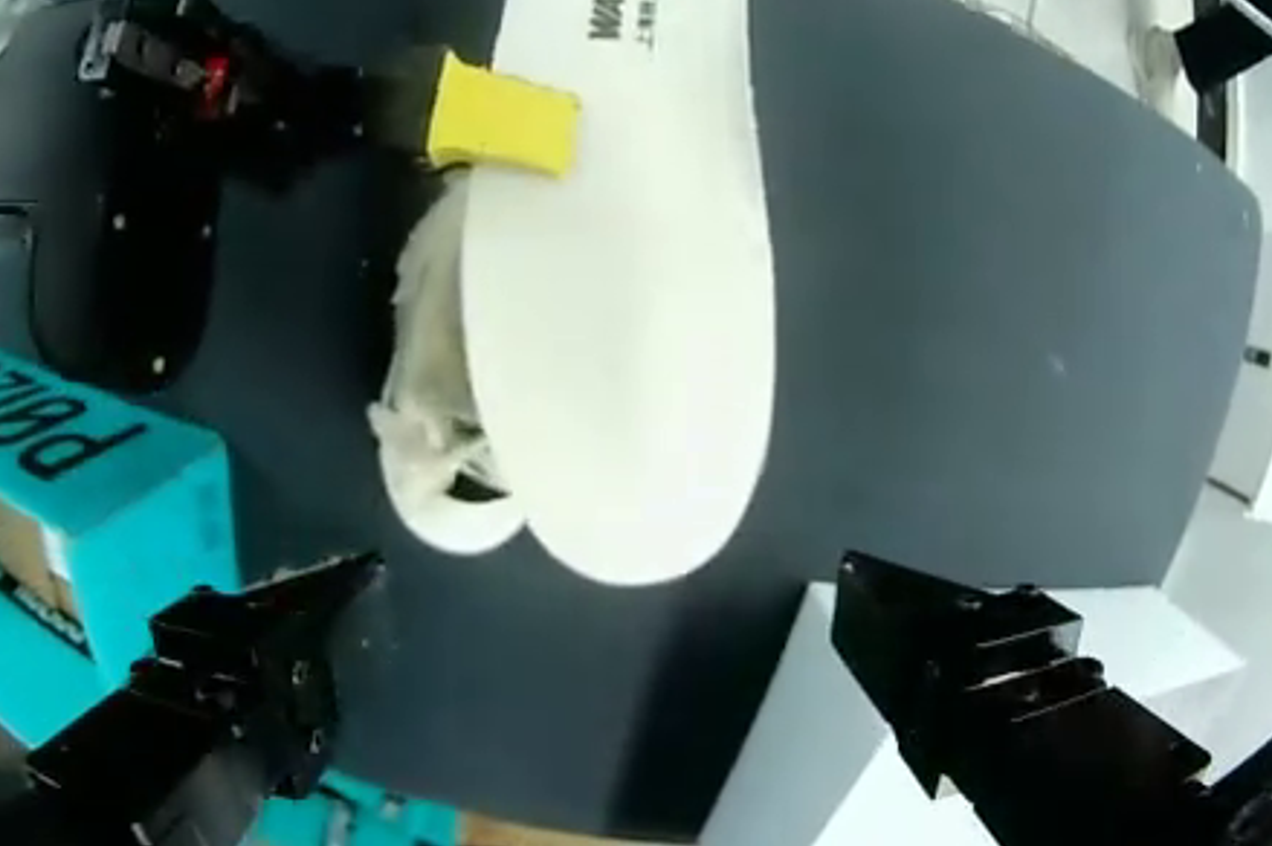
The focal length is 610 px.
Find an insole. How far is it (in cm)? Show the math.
Location: (638, 195)
Endpoints: (463, 207), (764, 188)
Size in the image = √((764 − 463)² + (207 − 188)²) = 302 px
Actual size ≈ 7.9 cm
Distance from the camera = focal length × actual size ÷ size in the image = 610 × 7.9 ÷ 302 = 16.0 cm
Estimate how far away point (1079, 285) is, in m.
0.317
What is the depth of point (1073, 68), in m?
0.292
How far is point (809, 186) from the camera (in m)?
0.311
